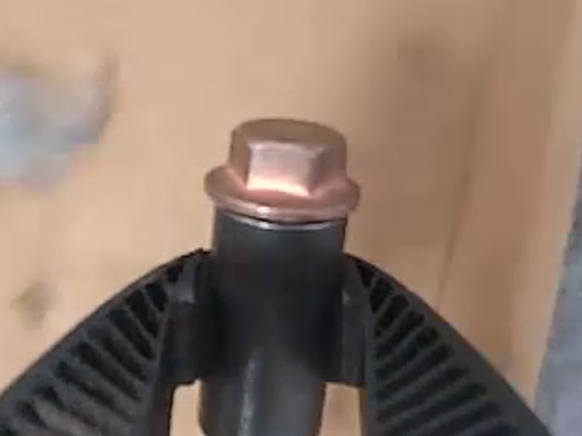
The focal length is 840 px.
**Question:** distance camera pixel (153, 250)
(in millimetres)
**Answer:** about 227 mm

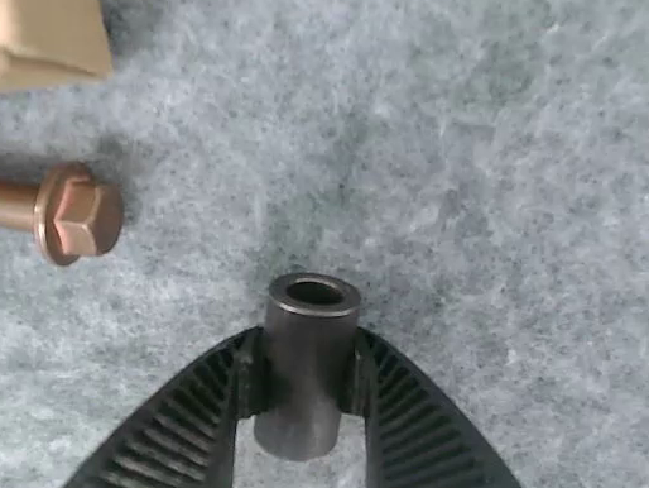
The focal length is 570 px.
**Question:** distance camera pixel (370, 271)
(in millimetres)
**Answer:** about 132 mm

